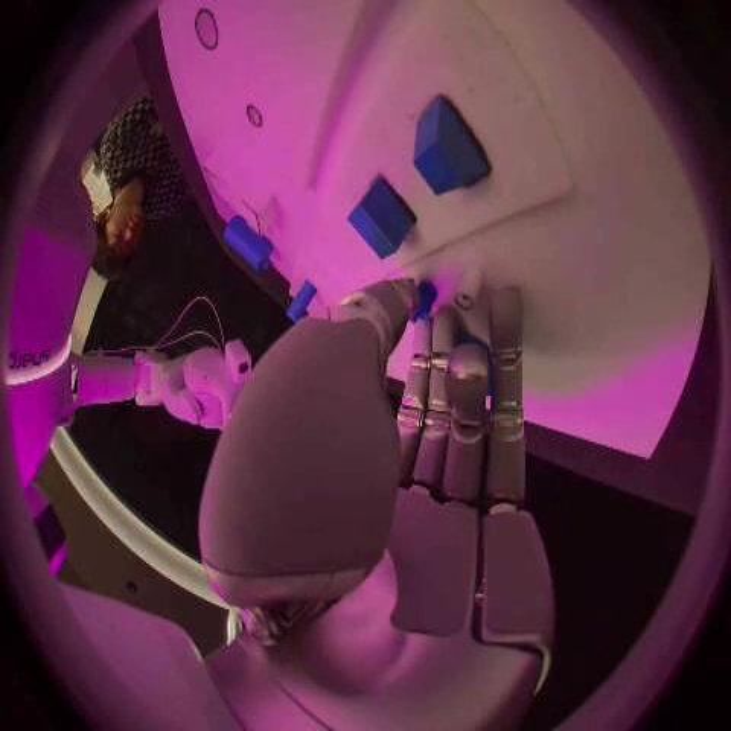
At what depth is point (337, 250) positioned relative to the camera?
5.65 inches

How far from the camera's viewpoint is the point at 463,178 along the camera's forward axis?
4.2 cm

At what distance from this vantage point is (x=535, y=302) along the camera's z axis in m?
0.072

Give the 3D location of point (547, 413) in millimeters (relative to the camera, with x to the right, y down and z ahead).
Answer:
(140, 30, 121)

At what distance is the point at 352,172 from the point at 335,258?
76 mm

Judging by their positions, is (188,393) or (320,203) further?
(188,393)

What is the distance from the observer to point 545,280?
0.061m

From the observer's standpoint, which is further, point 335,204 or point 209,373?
point 209,373

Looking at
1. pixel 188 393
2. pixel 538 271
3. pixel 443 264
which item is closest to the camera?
pixel 538 271

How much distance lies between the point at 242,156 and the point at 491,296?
17.0 cm

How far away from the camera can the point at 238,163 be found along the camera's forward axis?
10.5 centimetres

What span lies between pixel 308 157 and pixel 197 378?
310mm

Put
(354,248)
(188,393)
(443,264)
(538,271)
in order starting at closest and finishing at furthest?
(538,271)
(443,264)
(354,248)
(188,393)

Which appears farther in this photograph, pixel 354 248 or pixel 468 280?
pixel 354 248

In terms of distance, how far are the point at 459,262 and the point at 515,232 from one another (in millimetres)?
32

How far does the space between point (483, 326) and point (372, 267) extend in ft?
0.254

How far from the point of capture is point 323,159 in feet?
0.270

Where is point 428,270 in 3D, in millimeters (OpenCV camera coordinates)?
(33, -41, 105)

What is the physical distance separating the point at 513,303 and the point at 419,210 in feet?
0.171

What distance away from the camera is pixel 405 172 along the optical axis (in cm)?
6.3

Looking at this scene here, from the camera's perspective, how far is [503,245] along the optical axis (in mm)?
65

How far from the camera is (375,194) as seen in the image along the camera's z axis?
6.9 cm

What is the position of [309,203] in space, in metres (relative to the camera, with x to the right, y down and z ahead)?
(-0.038, -0.086, 0.117)
